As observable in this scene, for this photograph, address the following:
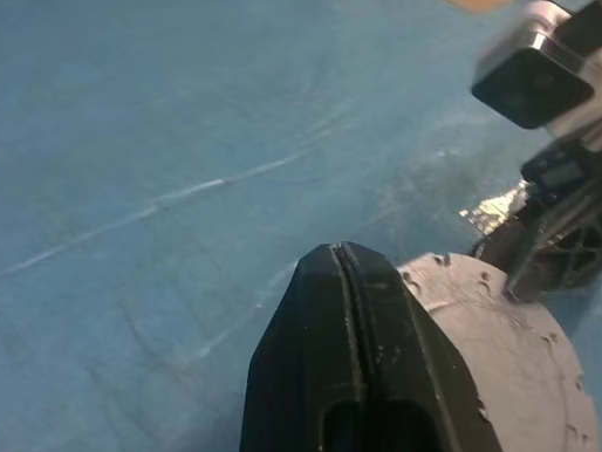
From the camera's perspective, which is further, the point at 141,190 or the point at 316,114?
the point at 316,114

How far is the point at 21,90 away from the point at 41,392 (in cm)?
18.4

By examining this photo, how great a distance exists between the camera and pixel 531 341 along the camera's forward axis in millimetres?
153

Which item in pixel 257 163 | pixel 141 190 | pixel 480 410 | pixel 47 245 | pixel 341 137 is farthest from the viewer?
pixel 341 137

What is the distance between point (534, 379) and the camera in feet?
0.475

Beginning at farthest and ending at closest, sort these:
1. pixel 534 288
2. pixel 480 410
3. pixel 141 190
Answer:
pixel 141 190
pixel 534 288
pixel 480 410

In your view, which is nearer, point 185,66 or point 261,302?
point 261,302

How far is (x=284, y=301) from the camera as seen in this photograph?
0.081 metres

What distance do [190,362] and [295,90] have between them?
198 mm

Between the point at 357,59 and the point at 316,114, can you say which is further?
the point at 357,59

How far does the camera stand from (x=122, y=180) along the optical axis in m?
0.226

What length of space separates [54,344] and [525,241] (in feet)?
0.598

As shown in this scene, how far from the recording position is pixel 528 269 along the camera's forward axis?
16.3 centimetres

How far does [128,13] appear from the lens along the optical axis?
33.3 cm

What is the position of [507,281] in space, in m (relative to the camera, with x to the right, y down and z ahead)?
(0.073, 0.020, 0.164)

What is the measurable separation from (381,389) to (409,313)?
0.051ft

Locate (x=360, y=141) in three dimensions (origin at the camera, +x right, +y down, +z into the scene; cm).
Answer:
(3.7, -5.3, 28.4)

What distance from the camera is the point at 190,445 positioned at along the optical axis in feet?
0.516

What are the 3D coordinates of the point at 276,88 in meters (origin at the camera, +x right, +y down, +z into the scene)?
(-0.016, -0.092, 0.304)

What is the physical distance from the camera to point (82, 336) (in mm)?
174

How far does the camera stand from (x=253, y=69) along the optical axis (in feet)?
1.030

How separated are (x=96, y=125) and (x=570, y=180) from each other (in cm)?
23.6

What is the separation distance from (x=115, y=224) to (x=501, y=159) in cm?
24.2
